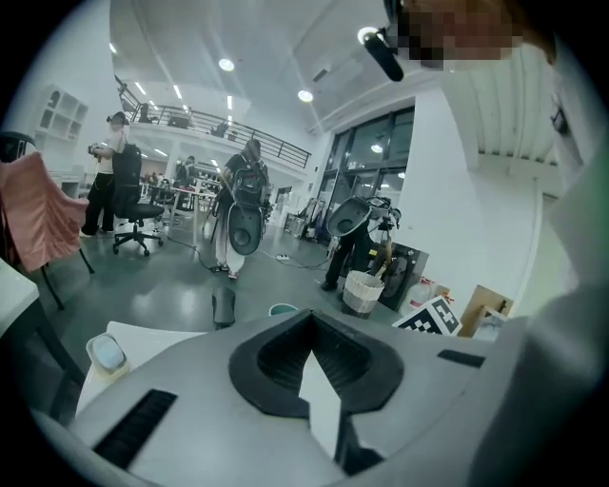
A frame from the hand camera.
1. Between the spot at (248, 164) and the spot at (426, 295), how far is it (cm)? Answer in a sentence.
The direct distance between the spot at (426, 295) and the spot at (248, 164) works out to 243.4 cm.
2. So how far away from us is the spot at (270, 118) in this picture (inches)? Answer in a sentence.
The range from the camera to the spot at (270, 118) is 187.4 in.
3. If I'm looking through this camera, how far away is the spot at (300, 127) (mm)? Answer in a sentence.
From the lens, the spot at (300, 127) is about 5359 mm away.
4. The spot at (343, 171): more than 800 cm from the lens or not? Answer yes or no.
No.
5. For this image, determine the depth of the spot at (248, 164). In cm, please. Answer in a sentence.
The spot at (248, 164) appears at a camera distance of 115.5 cm.
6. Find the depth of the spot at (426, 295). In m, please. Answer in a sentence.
Along the camera's viewing axis, the spot at (426, 295) is 1.398 m out.
